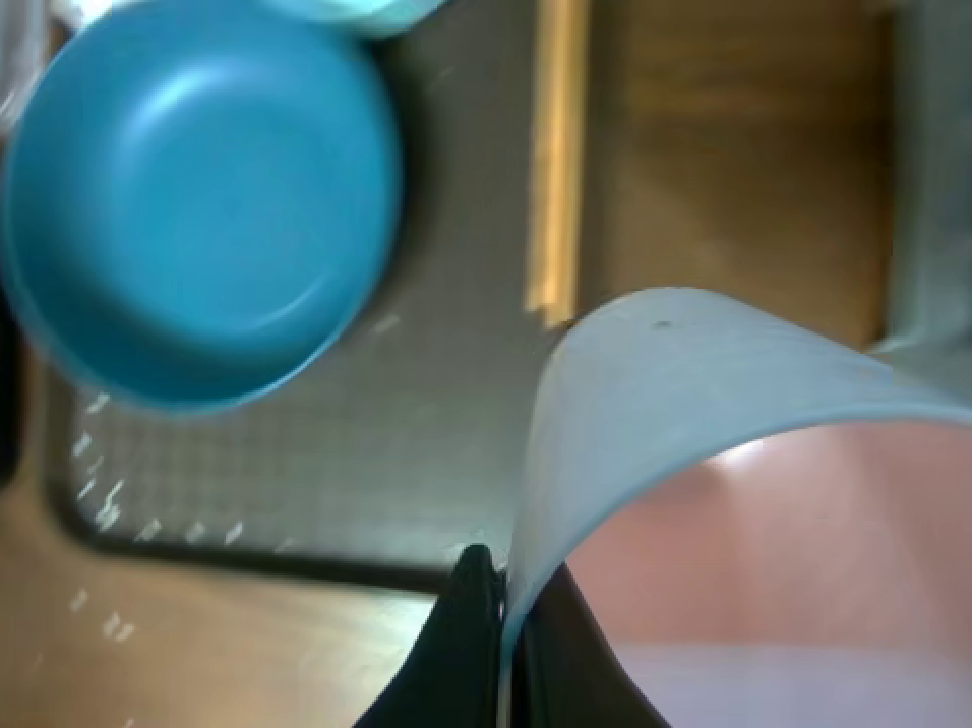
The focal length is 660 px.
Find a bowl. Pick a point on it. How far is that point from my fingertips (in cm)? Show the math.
Where the fingertips would meet: at (494, 601), depth ≈ 9.5 cm
Bowl: at (198, 192), depth ≈ 35.6 cm
Ahead = object depth - fingertip depth = 35.6 - 9.5 = 26.1 cm
Right of the fingertips ≈ -16.1 cm
Down from the fingertips ≈ -12.5 cm
Total distance = √(ahead² + right² + down²) = √(26.1² + (-16.1)² + (-12.5)²) = 33.1 cm
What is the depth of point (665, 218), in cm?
31.8
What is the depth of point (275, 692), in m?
0.351
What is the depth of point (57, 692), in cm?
37.5
